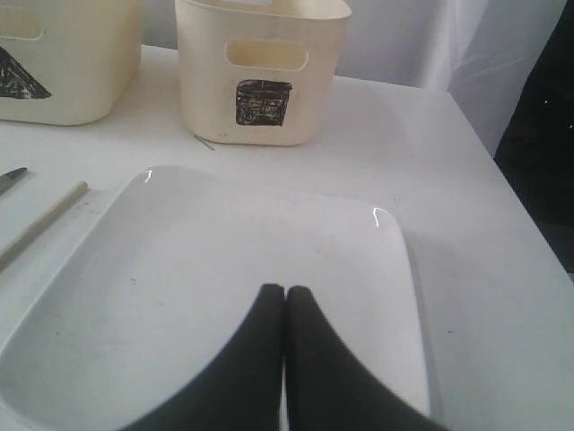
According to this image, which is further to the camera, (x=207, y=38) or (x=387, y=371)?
(x=207, y=38)

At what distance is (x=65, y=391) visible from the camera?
9.79 inches

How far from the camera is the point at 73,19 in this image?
0.400 m

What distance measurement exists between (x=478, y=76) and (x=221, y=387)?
794 millimetres

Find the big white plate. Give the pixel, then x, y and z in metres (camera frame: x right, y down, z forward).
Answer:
[180,270], at (-0.079, 0.055, 0.333)

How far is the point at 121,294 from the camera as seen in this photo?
12.16 inches

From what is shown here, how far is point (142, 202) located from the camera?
374mm

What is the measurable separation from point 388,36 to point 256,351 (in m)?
0.748

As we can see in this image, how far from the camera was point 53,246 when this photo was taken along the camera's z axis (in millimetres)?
341

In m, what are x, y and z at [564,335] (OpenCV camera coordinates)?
(0.205, 0.102, 0.329)

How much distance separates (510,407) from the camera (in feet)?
0.902

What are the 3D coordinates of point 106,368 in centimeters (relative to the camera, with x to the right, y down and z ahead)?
(-10.6, 10.1, 26.3)

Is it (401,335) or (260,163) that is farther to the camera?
(260,163)

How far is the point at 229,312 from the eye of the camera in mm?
306

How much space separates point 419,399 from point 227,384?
0.748 ft

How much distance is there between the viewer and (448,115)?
0.656 m

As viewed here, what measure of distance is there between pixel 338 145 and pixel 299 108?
0.274 ft

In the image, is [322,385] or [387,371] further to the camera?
[387,371]
